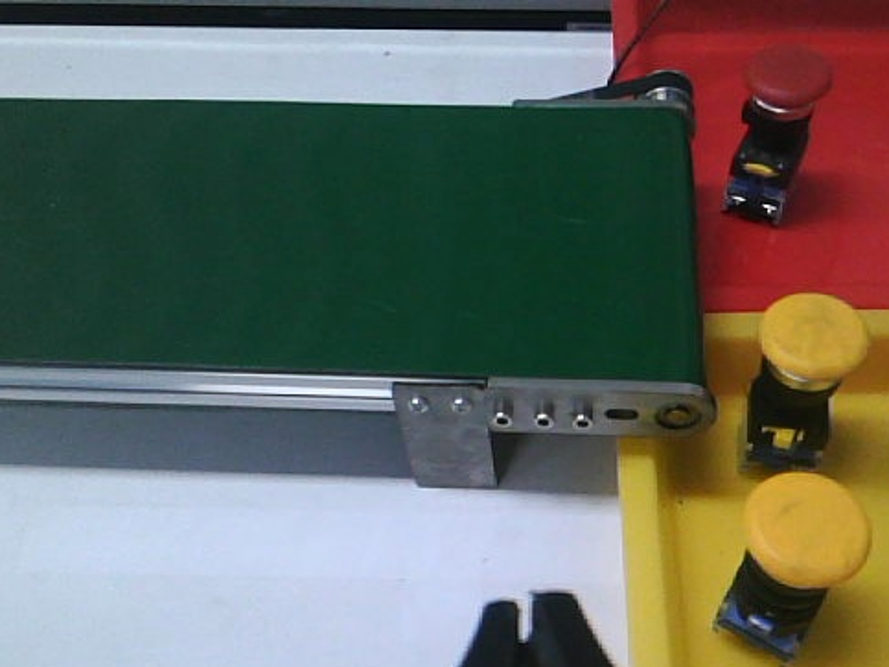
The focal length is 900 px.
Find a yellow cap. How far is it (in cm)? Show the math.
Position in the image: (808, 533)
Edges: (746, 530), (869, 530)
Span in pixels = 869 - 746 = 123 px
Physical span ≈ 3.6 cm
Depth = focal length * physical span / span in pixels = 900 * 3.6 / 123 = 26.3 cm
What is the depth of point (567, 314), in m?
0.332
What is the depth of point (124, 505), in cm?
37.4
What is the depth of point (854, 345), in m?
0.311
